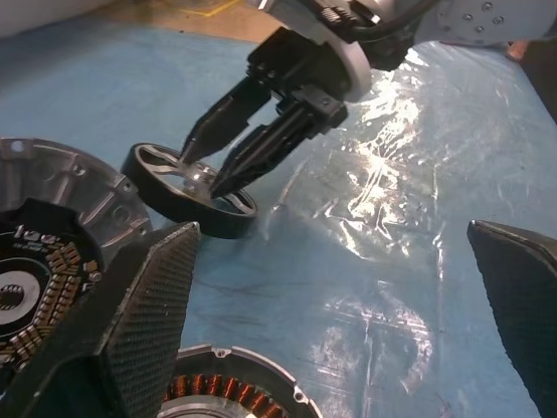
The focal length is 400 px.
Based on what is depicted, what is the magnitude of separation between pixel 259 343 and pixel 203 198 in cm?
8.5

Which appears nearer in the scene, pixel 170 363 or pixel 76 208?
pixel 170 363

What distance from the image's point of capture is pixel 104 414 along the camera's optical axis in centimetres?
6.3

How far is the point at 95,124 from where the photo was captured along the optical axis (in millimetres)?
364

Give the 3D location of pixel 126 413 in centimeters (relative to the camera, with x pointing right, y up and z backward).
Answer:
(-2.5, -3.3, -6.6)

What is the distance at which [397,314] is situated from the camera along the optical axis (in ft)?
0.68

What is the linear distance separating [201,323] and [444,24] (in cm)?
21.9

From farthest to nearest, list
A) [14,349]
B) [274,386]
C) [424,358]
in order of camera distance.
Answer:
[424,358]
[274,386]
[14,349]

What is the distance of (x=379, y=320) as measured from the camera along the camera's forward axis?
0.20m

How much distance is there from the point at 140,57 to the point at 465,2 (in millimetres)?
410

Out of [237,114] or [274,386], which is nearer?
[274,386]

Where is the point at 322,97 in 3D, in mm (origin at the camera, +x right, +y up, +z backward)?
(24, 61, -216)

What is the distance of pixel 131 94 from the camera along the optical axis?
0.41 m

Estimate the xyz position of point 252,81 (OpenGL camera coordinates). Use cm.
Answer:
(-1.5, 7.6, -23.5)

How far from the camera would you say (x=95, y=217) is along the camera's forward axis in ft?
0.42

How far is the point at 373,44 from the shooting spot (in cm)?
21.7

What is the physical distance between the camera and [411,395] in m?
0.17

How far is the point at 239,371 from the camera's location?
0.15 m

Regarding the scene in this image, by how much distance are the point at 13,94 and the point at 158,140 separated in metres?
0.19

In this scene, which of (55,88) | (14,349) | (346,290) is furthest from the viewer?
(55,88)

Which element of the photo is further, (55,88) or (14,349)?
(55,88)

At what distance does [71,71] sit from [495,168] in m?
0.46
